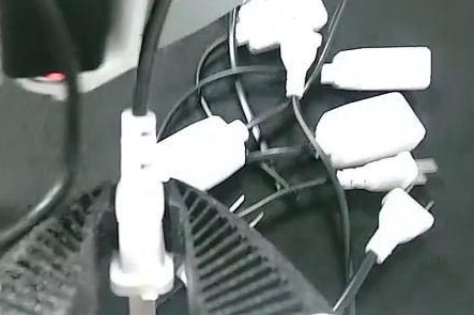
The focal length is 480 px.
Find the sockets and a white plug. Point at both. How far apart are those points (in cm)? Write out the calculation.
Sockets: pixel (368, 129), depth ≈ 25.9 cm
White plug: pixel (142, 232), depth ≈ 11.6 cm
Gap in the image plane ≈ 11.5 cm
Depth gap = 25.9 - 11.6 = 14.3 cm
Straight-line distance = √(gap in the image plane² + depth gap²) = √(11.5² + 14.3²) = 18.4 cm
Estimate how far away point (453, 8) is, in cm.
32.1
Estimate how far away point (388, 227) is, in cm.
23.6
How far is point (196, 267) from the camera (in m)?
0.093
